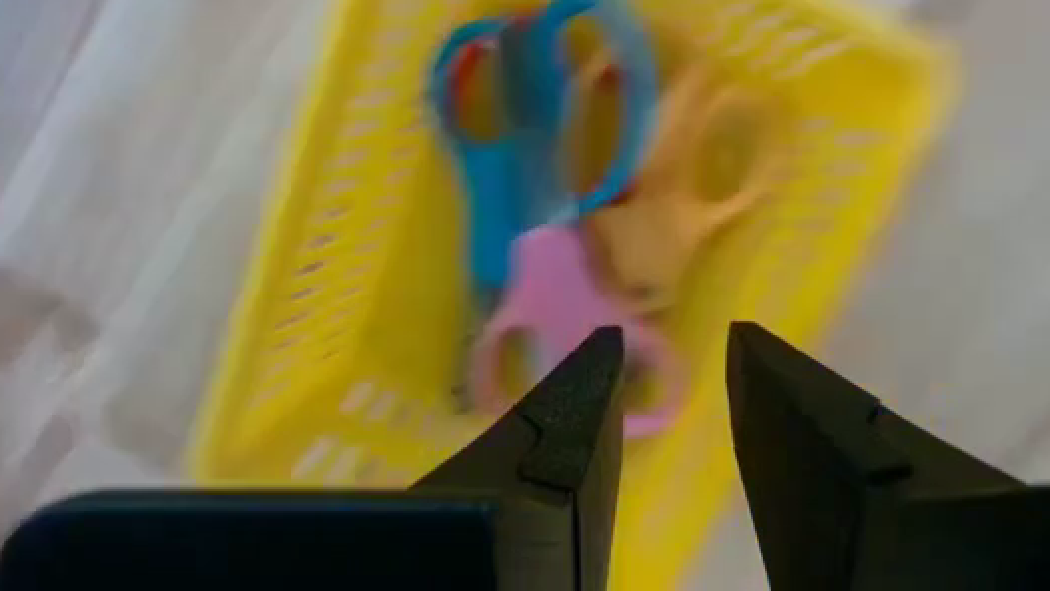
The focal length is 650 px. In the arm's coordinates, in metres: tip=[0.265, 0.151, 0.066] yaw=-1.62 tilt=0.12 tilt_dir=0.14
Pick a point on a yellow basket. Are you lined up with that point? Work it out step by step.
Yellow basket: pixel (328, 414)
Where the gripper would land: (661, 254)
Error right in the picture: about -0.096 m
Error up in the picture: about -0.048 m
Picture right, in the arm's axes = (cos(yaw), sin(yaw)) = (cos(-1.62), sin(-1.62)) = (-0.049, -0.999)
Picture up, in the arm's axes = (-sin(yaw), cos(yaw)) = (0.999, -0.049)
Move = error right * picture right + error up * picture up = -0.096 * (-0.049, -0.999) + (-0.048) * (0.999, -0.049) = (-0.043, 0.098) m
Target = tip + move = (0.265, 0.151) + (-0.043, 0.098) = (0.222, 0.249) m
Distance to move = sqrt((-0.043)^2 + 0.098^2) = 0.107 m
Lined up (within 0.02 m)? 0.107 >= 0.02, so no
